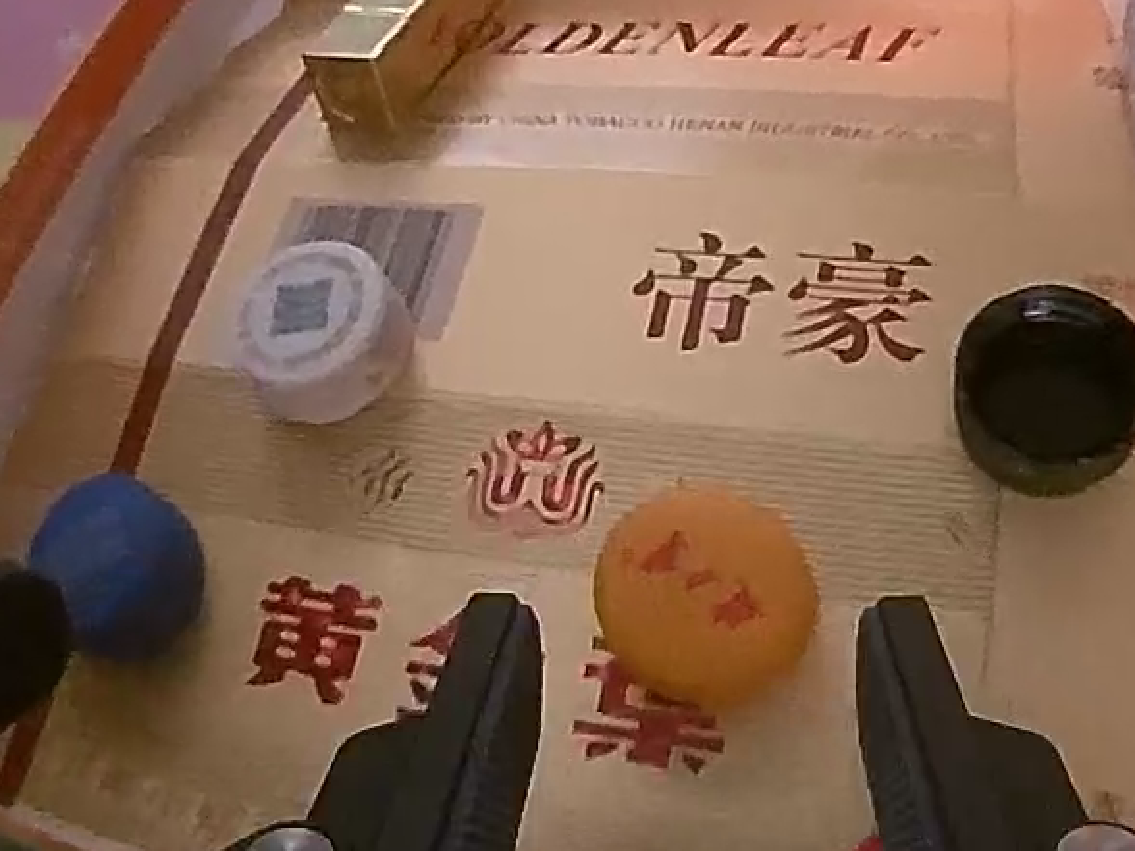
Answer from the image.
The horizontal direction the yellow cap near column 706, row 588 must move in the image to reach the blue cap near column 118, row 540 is left.
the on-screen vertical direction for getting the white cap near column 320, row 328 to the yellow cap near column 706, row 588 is down
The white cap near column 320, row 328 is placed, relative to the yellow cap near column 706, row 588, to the left in this shot.
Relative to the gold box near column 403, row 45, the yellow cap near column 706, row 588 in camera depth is closer.
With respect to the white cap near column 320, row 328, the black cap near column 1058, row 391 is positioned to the right in the frame.
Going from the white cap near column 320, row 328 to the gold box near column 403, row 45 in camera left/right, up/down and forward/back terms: 0.3 centimeters right, 5.6 centimeters up and 3.9 centimeters forward.
